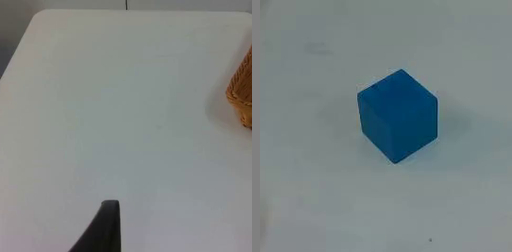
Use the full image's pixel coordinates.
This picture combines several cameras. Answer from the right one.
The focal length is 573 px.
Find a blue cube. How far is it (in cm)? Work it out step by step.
Location: (399, 113)
Opposite edges: (378, 82), (421, 149)
Apparent size = sqrt((421 - 378)**2 + (149 - 82)**2) = 80 px
Actual size ~ 6.9 cm
Depth = focal length * actual size / apparent size = 573 * 6.9 / 80 = 49.4 cm
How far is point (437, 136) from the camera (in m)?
0.52
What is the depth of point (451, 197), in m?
0.47
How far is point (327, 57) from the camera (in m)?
0.59
